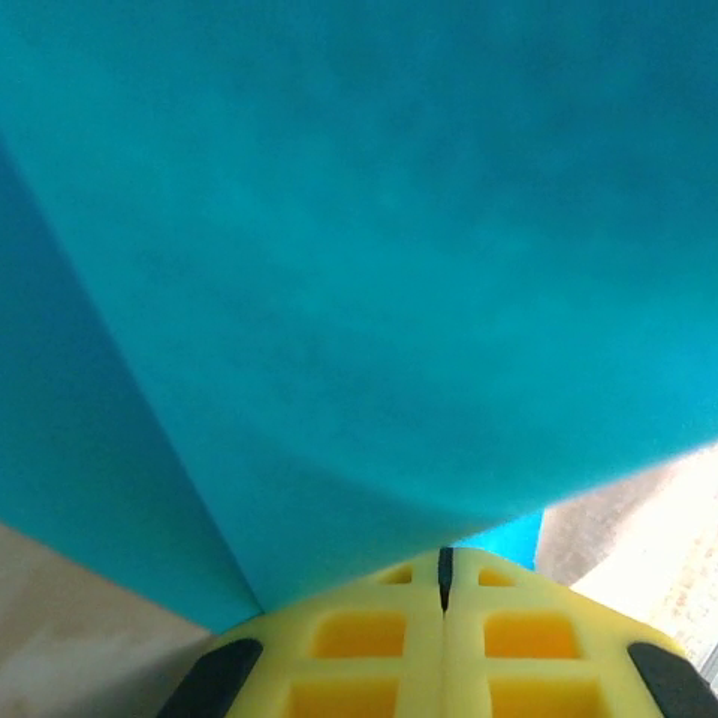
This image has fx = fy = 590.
**Question:** how much sideways and how much vertical for the gripper to target the teal paper at (427, 268)
**Answer:** 0.1 inches left / 1.9 inches up

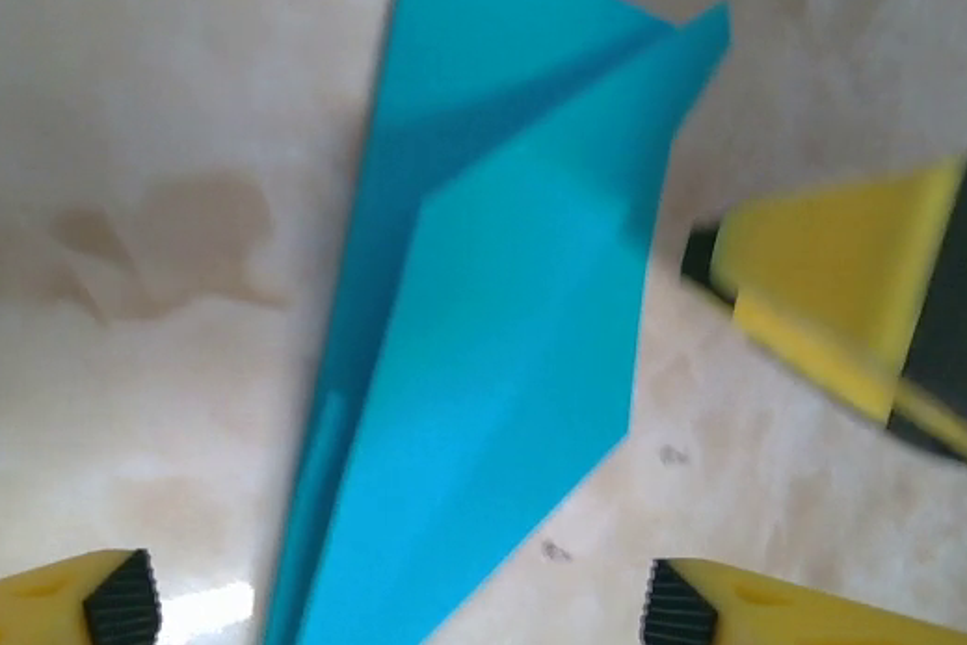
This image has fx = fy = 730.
**Question:** how much sideways and how much vertical for the gripper to target the teal paper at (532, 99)
**Answer:** 1.2 inches right / 1.7 inches up

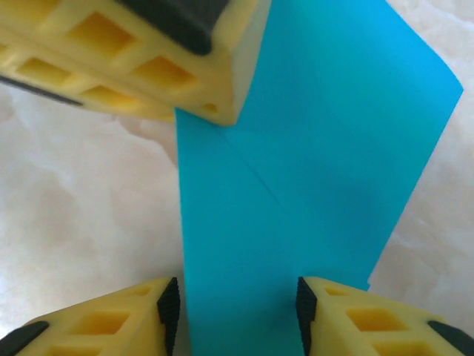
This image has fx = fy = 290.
**Question:** how much sideways and how much vertical for the gripper to target the teal paper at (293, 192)
**Answer:** 0.8 inches right / 0.8 inches up

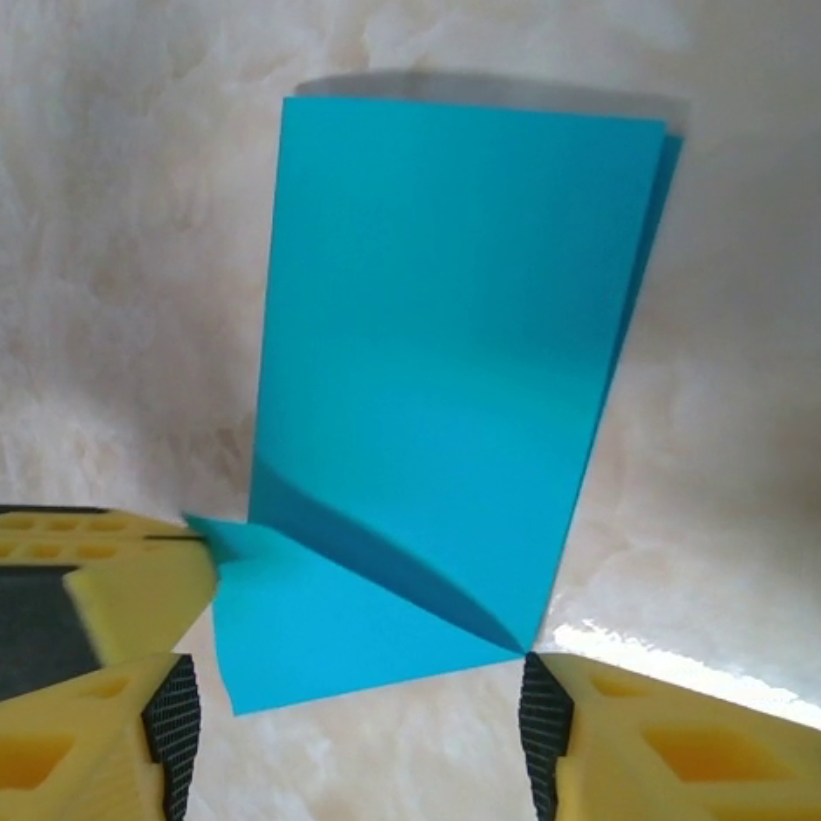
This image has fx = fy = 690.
**Question:** how much sideways and how much vertical for the gripper to target the paper at (458, 248)
**Answer:** 0.8 inches right / 1.8 inches up

